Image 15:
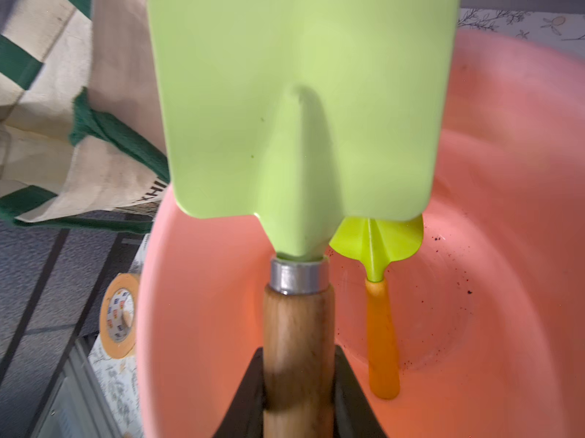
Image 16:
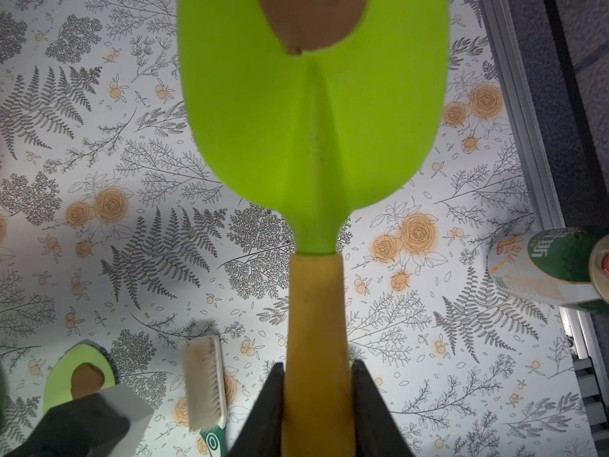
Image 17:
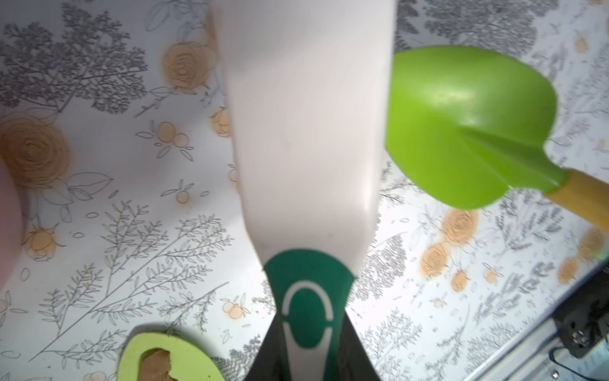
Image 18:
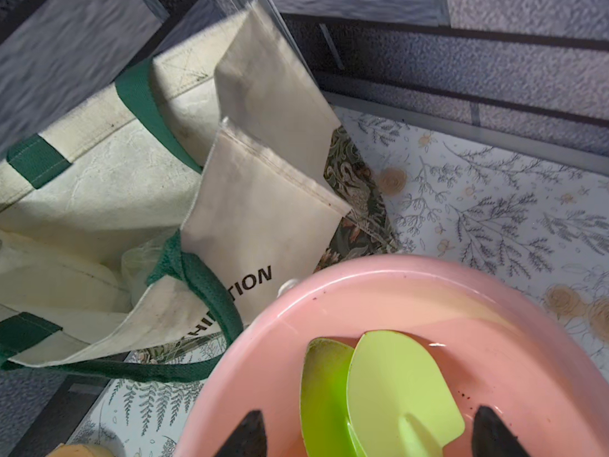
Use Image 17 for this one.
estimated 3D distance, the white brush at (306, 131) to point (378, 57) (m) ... 0.019
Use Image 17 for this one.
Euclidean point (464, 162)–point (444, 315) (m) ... 0.169
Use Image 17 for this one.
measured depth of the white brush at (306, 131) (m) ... 0.045
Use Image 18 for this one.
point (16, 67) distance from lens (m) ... 0.387
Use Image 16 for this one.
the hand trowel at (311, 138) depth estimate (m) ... 0.066
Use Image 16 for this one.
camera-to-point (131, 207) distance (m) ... 0.314
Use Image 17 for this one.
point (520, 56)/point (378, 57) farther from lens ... point (520, 56)
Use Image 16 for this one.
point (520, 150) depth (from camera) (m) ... 0.294
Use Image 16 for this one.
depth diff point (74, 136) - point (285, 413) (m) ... 0.257
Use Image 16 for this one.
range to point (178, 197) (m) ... 0.312
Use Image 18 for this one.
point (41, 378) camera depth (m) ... 0.515
